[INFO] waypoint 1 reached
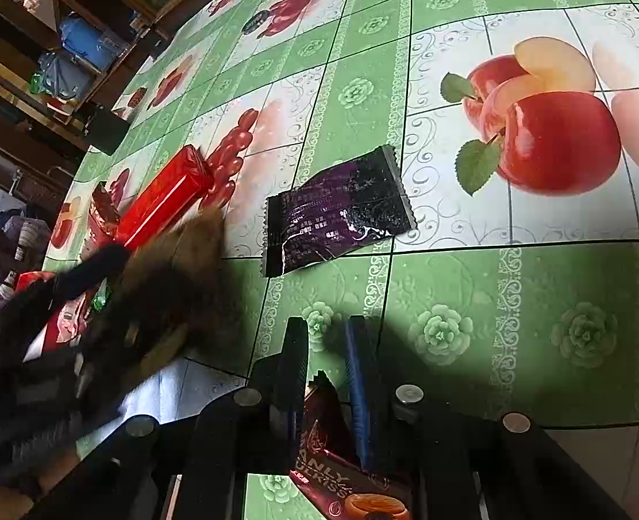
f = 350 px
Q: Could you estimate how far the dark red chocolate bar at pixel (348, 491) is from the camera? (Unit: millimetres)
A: 88
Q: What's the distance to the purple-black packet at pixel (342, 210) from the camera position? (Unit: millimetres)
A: 140
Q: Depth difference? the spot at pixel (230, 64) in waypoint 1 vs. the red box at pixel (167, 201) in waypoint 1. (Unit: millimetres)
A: 77
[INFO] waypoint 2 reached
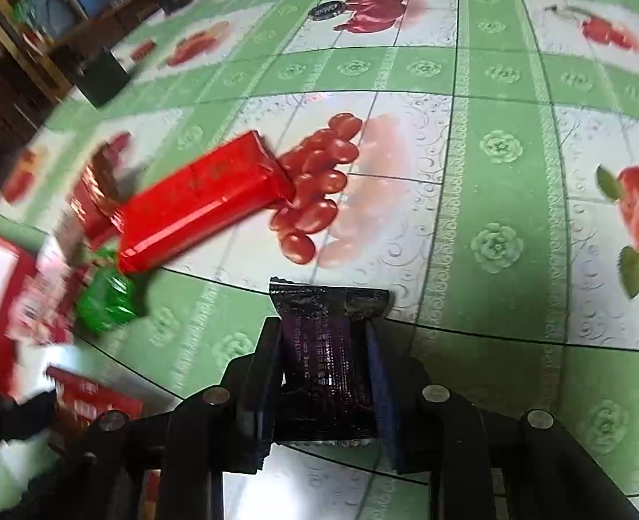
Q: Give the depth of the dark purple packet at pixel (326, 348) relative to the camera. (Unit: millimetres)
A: 112
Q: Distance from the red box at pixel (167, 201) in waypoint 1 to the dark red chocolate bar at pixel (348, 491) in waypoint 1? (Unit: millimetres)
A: 205
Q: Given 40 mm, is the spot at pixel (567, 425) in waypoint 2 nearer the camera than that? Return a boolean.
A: False
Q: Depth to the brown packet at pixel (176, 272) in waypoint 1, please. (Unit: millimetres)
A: 145
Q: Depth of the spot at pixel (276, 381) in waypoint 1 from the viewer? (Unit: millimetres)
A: 90
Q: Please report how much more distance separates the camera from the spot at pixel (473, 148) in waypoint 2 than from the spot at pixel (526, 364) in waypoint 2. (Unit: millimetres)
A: 49
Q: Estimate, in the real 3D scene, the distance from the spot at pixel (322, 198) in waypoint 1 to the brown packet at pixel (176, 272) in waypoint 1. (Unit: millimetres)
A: 71
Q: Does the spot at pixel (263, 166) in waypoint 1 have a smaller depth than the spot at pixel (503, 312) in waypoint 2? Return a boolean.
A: False
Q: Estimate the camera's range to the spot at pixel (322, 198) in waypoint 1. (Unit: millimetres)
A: 146
